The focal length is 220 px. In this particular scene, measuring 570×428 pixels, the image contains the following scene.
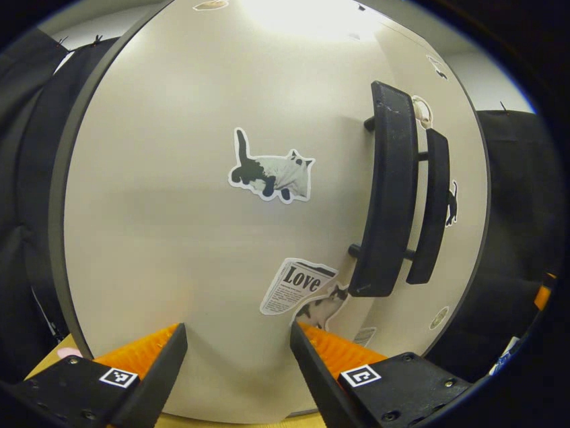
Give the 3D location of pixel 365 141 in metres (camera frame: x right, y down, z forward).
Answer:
(0.059, -0.058, 0.139)

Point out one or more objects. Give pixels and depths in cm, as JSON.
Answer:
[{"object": "cat sticker", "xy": [272, 174], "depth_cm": 12.5}, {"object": "white cabinet", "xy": [188, 199], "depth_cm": 11.5}]

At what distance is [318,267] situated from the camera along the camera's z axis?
5.38 inches

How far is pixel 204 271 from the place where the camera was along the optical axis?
12.0 cm

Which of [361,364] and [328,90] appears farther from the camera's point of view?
[328,90]

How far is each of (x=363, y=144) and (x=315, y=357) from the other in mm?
152

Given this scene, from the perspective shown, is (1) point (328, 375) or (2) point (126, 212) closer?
(1) point (328, 375)

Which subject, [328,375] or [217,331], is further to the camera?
[217,331]

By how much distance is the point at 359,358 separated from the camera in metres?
0.087

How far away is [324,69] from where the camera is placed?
5.12 inches

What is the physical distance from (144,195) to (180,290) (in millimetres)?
72

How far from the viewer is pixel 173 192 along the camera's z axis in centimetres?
11.2

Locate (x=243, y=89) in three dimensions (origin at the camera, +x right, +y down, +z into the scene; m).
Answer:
(-0.022, -0.092, 0.117)

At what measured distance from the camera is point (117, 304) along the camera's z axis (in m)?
0.106

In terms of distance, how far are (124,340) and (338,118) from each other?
251 millimetres

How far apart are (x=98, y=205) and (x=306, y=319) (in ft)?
0.559

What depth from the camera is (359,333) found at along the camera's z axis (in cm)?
16.1

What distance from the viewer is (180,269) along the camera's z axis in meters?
0.116
